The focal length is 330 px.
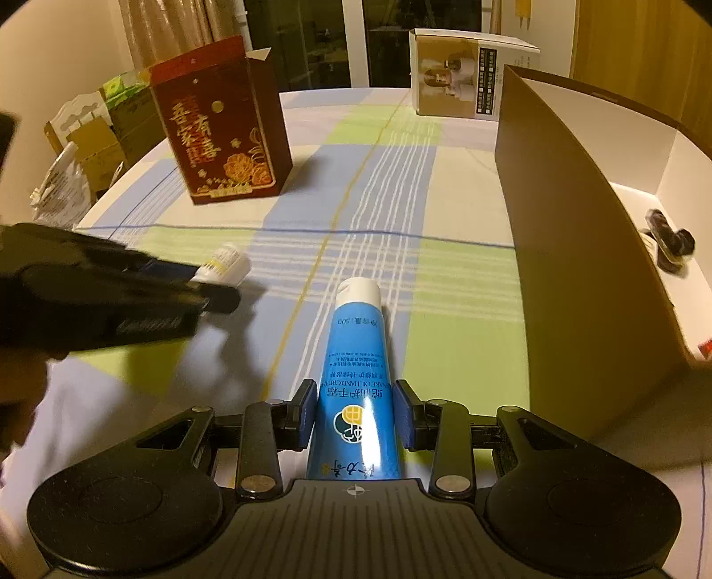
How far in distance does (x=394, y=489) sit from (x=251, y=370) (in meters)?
0.159

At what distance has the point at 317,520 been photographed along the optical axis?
4.8 centimetres

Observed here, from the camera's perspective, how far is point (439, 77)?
384 millimetres

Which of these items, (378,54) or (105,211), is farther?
(378,54)

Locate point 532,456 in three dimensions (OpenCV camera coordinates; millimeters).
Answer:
(39, 33, 61)

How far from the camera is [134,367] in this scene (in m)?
0.205

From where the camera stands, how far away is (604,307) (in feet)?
0.311

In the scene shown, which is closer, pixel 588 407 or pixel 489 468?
pixel 588 407

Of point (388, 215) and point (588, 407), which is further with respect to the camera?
point (388, 215)

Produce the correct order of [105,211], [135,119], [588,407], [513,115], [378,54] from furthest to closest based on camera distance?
[378,54]
[135,119]
[105,211]
[513,115]
[588,407]

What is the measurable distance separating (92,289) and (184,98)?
242 millimetres

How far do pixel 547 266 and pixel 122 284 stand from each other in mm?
208

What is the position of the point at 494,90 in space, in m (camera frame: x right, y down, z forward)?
(0.205, -0.319, 0.381)

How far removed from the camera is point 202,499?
0.159ft

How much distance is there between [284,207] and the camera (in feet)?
1.013

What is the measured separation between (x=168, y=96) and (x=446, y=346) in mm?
323

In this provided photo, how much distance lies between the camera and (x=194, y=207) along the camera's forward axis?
33.3 centimetres

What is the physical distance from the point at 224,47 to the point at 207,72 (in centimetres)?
2.8

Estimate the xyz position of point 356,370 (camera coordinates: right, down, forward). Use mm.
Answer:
(1, 26, 138)

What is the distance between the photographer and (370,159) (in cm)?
35.5

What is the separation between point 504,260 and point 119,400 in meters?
0.307

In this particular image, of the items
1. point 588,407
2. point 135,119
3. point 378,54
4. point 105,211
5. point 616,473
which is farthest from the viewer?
point 378,54

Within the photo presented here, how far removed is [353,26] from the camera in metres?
1.146
